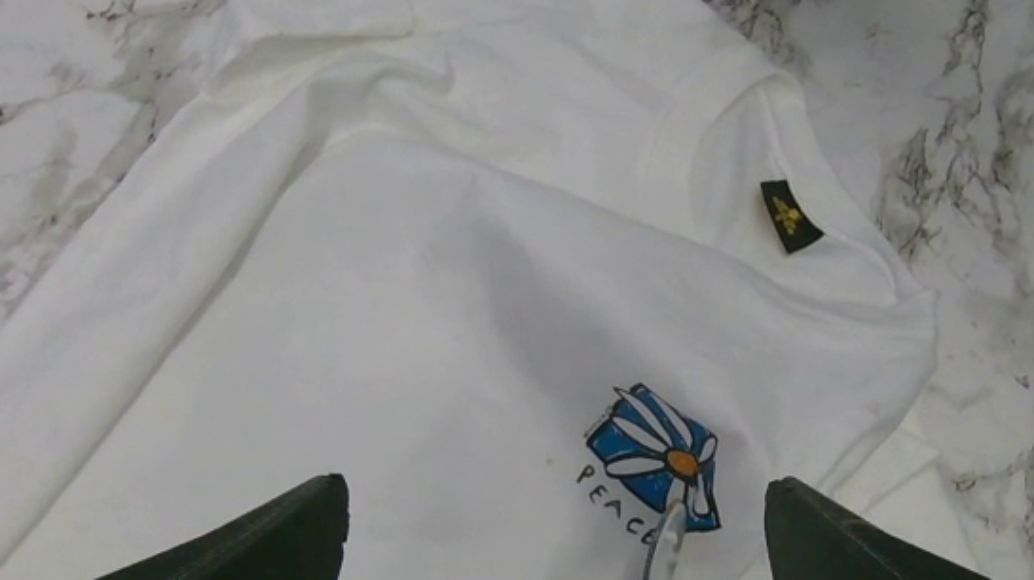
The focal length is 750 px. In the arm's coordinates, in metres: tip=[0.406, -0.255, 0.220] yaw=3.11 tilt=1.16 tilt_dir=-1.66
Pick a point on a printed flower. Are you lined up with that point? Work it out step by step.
Printed flower: at (649, 448)
Spot straight below the gripper: (518, 560)
Offset right in the picture ≈ 0.057 m
Offset up in the picture ≈ 0.048 m
Picture right, in the arm's axes = (cos(yaw), sin(yaw)) = (cos(3.11), sin(3.11)) = (-1.000, 0.032)
Picture up, in the arm's axes = (-sin(yaw), cos(yaw)) = (-0.032, -1.000)
Move = offset right × picture right + offset up × picture up = 0.057 × (-1.000, 0.032) + 0.048 × (-0.032, -1.000) = (-0.059, -0.046) m
Goal = tip + move = (0.406, -0.255) + (-0.059, -0.046) = (0.347, -0.301) m
Length of the move = √((-0.059)² + (-0.046)²) = 0.075 m
Lined up (within 0.02 m)? 0.075 ≥ 0.02, so no
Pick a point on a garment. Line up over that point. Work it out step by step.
Garment: at (448, 254)
Spot straight below the gripper: (518, 560)
Offset right in the picture ≈ -0.037 m
Offset up in the picture ≈ 0.142 m
Picture right, in the arm's axes = (cos(yaw), sin(yaw)) = (cos(3.11), sin(3.11)) = (-1.000, 0.032)
Picture up, in the arm's axes = (-sin(yaw), cos(yaw)) = (-0.032, -1.000)
Move = offset right × picture right + offset up × picture up = -0.037 × (-1.000, 0.032) + 0.142 × (-0.032, -1.000) = (0.032, -0.143) m
Goal = tip + move = (0.406, -0.255) + (0.032, -0.143) = (0.438, -0.398) m
Length of the move = √(0.032² + (-0.143)²) = 0.147 m
Already lined up (within 0.02 m)? 0.147 ≥ 0.02, so no
